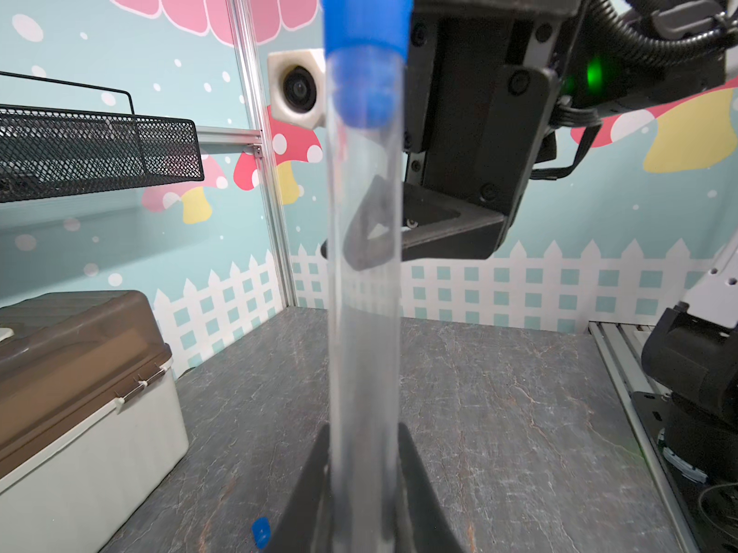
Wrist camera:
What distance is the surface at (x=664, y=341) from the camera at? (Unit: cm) 31.5
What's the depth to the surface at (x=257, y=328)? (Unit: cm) 76.7
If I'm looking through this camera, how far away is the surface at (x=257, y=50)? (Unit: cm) 75.0
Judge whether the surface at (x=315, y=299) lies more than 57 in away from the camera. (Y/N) N
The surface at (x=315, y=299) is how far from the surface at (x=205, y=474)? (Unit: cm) 55.2
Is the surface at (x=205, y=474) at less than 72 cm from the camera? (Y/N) Y
